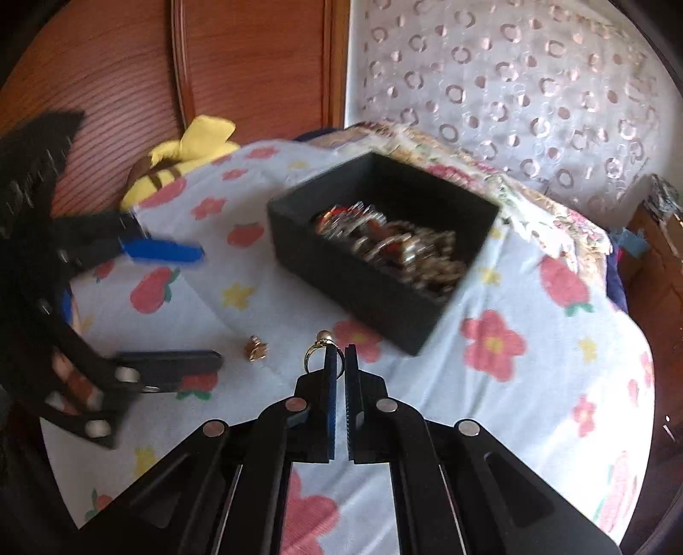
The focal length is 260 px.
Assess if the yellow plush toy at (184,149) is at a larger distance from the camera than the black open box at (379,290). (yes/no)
yes
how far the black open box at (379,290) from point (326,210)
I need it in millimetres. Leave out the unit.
103
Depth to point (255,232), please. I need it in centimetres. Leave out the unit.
22.9
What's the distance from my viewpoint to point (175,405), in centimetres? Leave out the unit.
12.8
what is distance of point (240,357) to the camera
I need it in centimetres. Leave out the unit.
15.3
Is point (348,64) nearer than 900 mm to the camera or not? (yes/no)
no
